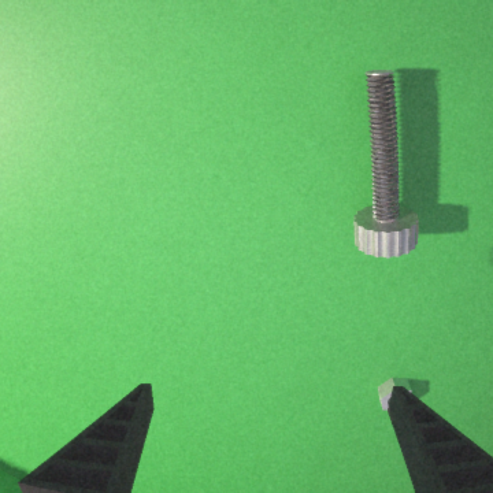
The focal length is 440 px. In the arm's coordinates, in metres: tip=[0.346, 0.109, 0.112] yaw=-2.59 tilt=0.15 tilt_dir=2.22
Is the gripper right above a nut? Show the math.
Nut: pixel (386, 390)
Where the gripper would land: (263, 236)
Gap right in the picture ≈ 0.104 m
Gap up in the picture ≈ -0.131 m
Picture right, in the arm's axes = (cos(yaw), sin(yaw)) = (cos(-2.59), sin(-2.59)) = (-0.852, -0.524)
Picture up, in the arm's axes = (-sin(yaw), cos(yaw)) = (0.524, -0.852)
Move = gap right * picture right + gap up * picture up = 0.104 * (-0.852, -0.524) + (-0.131) * (0.524, -0.852) = (-0.157, 0.057) m
Target = tip + move = (0.346, 0.109) + (-0.157, 0.057) = (0.189, 0.166) m
Length of the move = sqrt((-0.157)^2 + 0.057^2) = 0.167 m
Lined up (within 0.02 m)? 0.167 >= 0.02, so no
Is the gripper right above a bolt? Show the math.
Bolt: pixel (385, 218)
Where the gripper would land: (263, 236)
Gap right in the picture ≈ 0.066 m
Gap up in the picture ≈ 0.026 m
Picture right, in the arm's axes = (cos(yaw), sin(yaw)) = (cos(-2.59), sin(-2.59)) = (-0.852, -0.524)
Picture up, in the arm's axes = (-sin(yaw), cos(yaw)) = (0.524, -0.852)
Move = gap right * picture right + gap up * picture up = 0.066 * (-0.852, -0.524) + 0.026 * (0.524, -0.852) = (-0.043, -0.057) m
Target = tip + move = (0.346, 0.109) + (-0.043, -0.057) = (0.303, 0.052) m
Length of the move = sqrt((-0.043)^2 + (-0.057)^2) = 0.071 m
Lined up (within 0.02 m)? 0.071 >= 0.02, so no
